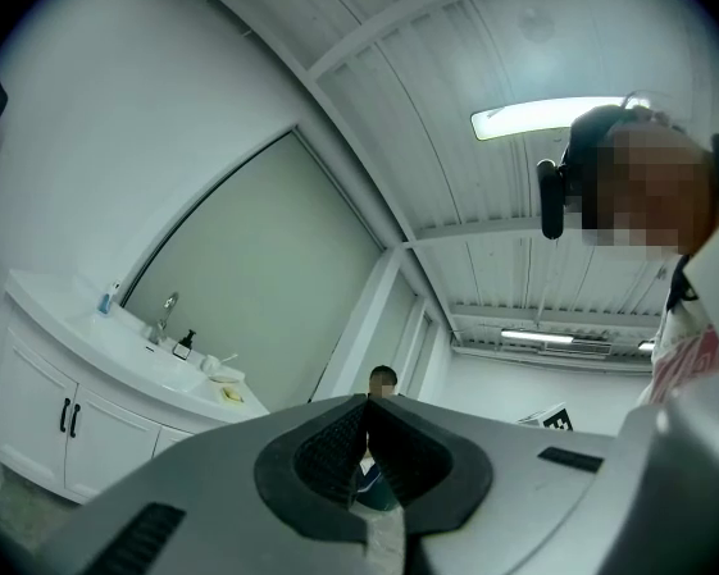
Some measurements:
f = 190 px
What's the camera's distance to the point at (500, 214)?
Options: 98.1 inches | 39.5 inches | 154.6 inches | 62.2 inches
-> 62.2 inches
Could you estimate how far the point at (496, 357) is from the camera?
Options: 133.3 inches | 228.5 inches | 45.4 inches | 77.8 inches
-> 133.3 inches
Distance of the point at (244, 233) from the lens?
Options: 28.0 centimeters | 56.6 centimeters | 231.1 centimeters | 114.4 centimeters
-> 114.4 centimeters
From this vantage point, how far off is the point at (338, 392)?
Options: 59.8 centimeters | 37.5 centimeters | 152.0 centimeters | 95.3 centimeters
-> 152.0 centimeters
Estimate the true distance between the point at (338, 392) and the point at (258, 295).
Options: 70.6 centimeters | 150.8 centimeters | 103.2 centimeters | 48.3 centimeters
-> 103.2 centimeters
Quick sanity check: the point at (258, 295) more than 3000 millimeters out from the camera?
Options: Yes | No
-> No
